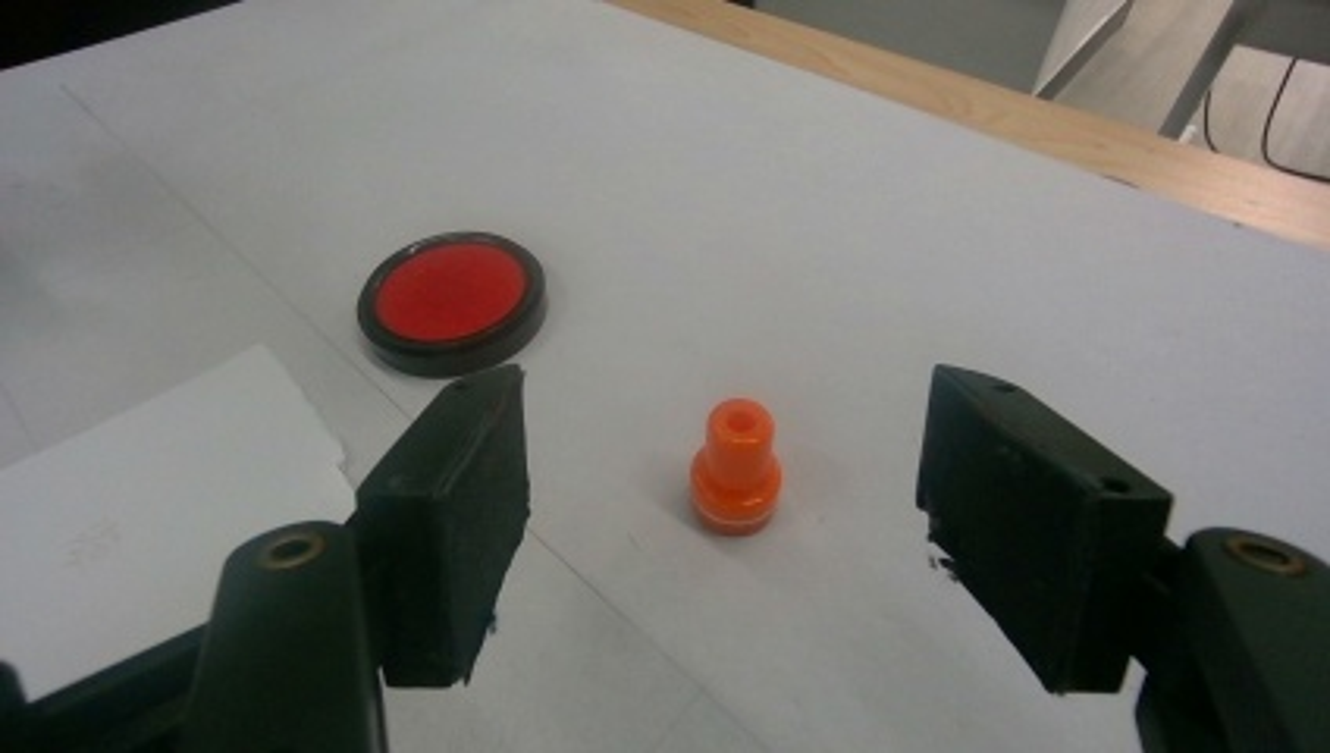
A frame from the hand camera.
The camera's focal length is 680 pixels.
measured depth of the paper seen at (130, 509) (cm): 21
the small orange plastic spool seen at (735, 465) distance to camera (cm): 18
